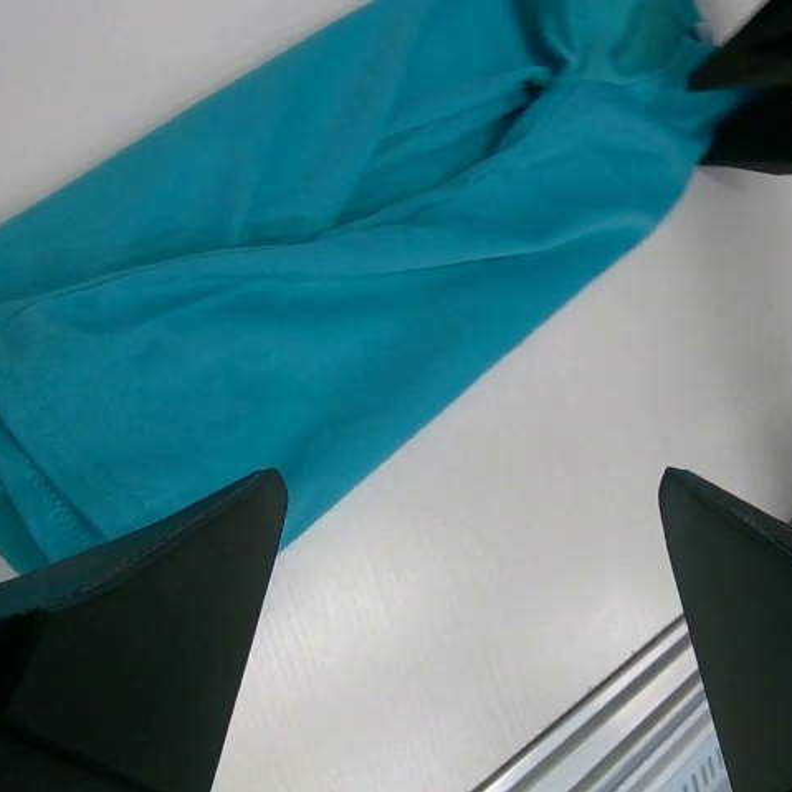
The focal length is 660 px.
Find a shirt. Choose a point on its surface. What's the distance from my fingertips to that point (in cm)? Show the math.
Where the fingertips would meet: pixel (449, 487), depth ≈ 14.9 cm
Shirt: pixel (308, 281), depth ≈ 30.8 cm
Ahead = object depth - fingertip depth = 30.8 - 14.9 = 15.9 cm
Right of the fingertips ≈ -6.8 cm
Down from the fingertips ≈ -7.9 cm
Total distance = √(ahead² + right² + down²) = √(15.9² + (-6.8)² + (-7.9)²) = 19.0 cm
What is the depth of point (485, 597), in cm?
37.0
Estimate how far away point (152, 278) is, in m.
0.270
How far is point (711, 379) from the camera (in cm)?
48.8
